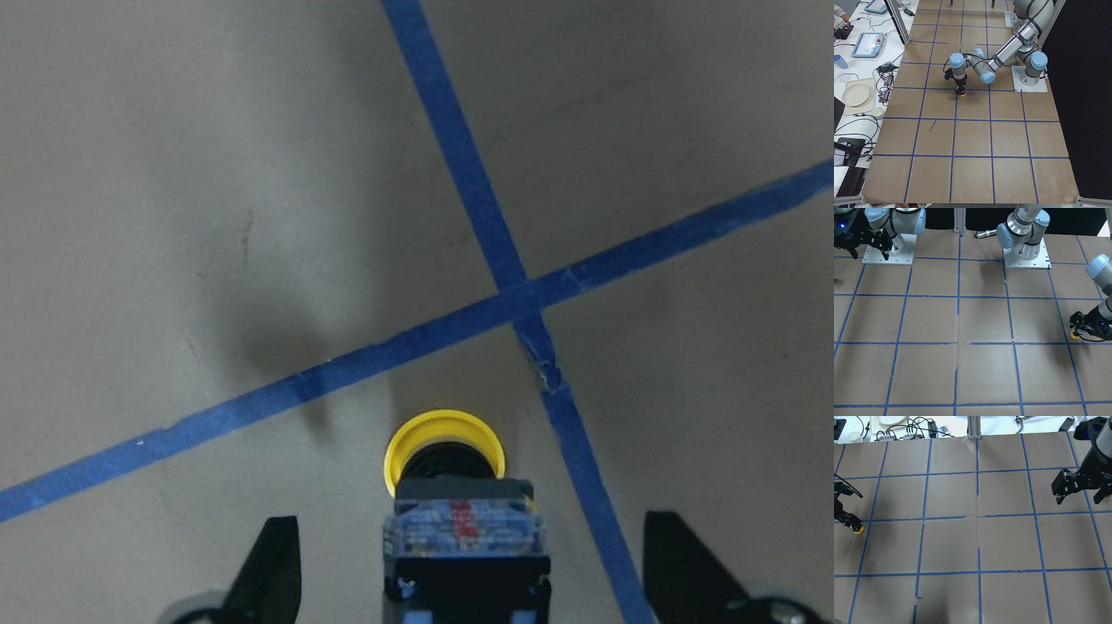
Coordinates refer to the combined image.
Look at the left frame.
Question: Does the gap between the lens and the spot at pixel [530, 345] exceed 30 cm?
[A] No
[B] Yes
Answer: A

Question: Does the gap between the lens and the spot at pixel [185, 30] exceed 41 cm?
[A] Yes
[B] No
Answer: B

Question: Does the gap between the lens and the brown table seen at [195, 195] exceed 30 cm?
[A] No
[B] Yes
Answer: A

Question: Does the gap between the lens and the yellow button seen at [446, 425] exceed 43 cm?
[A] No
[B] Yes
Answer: A

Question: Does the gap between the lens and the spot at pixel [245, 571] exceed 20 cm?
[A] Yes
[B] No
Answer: B

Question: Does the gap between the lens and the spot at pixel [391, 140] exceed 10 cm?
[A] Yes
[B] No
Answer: A

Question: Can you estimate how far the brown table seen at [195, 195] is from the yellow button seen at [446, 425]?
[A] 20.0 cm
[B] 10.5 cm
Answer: B

